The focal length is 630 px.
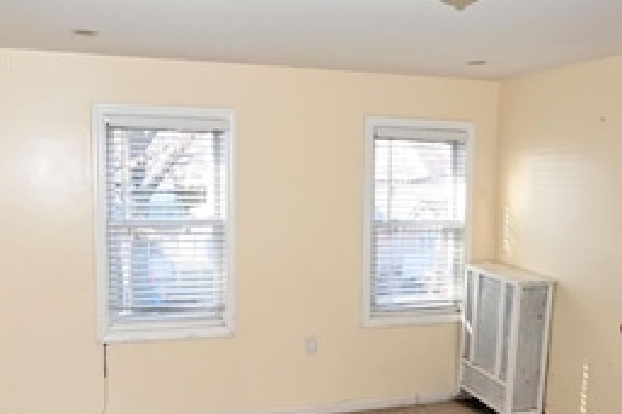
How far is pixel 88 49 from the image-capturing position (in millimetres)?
3530

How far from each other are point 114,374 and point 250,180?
145 centimetres

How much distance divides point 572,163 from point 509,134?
24.7 inches

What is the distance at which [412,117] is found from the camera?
171 inches

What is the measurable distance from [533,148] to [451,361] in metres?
1.58

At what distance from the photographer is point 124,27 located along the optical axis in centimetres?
300

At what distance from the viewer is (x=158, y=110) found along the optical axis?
3.77 m

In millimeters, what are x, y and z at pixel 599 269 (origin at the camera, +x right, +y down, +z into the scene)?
(1656, 373, 3676)

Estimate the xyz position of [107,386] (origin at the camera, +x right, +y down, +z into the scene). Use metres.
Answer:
(-1.24, 1.10, 3.76)

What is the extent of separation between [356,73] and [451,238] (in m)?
1.35

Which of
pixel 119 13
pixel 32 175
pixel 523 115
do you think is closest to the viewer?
pixel 119 13

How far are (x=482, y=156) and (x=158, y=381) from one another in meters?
2.69

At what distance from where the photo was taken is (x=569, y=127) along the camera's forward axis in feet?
12.8

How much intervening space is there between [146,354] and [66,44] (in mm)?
1861

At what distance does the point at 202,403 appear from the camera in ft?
13.0

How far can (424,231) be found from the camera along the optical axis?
4468 millimetres

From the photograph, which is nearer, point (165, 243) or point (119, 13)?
point (119, 13)

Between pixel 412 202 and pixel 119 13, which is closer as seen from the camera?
pixel 119 13

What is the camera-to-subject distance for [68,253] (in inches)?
145

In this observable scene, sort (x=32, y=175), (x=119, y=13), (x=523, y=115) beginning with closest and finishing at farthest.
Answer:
1. (x=119, y=13)
2. (x=32, y=175)
3. (x=523, y=115)

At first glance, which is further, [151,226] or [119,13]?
[151,226]

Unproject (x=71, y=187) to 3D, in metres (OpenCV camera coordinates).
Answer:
(-1.41, -0.10, 3.67)

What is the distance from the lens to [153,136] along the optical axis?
3835 mm
